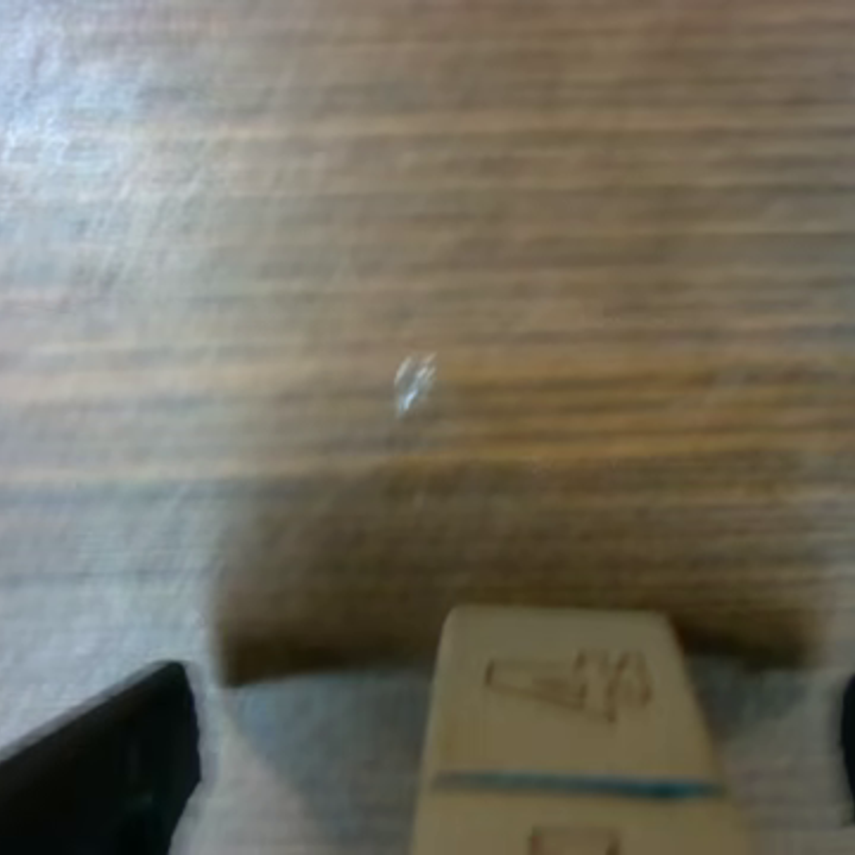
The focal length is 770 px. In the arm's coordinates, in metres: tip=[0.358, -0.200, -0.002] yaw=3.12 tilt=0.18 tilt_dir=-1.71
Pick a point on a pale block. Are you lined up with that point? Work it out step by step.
Pale block: pixel (554, 704)
Where the gripper would land: (527, 661)
Gap right in the image: about 0.003 m
Gap up in the image: about 0.008 m (measured parallel to the ground, though from here the point appears below the landing spot)
Image right, in the arm's axes = (cos(yaw), sin(yaw)) = (cos(3.12), sin(3.12)) = (-1.000, 0.022)
Image up, in the arm's axes = (-sin(yaw), cos(yaw)) = (-0.022, -1.000)
Move = gap right * image right + gap up * image up = 0.003 * (-1.000, 0.022) + 0.008 * (-0.022, -1.000) = (-0.003, -0.008) m
Goal = tip + move = (0.358, -0.200) + (-0.003, -0.008) = (0.355, -0.208) m
Distance to move = sqrt((-0.003)^2 + (-0.008)^2) = 0.009 m
Lined up (within 0.02 m)? 0.009 < 0.02, so yes
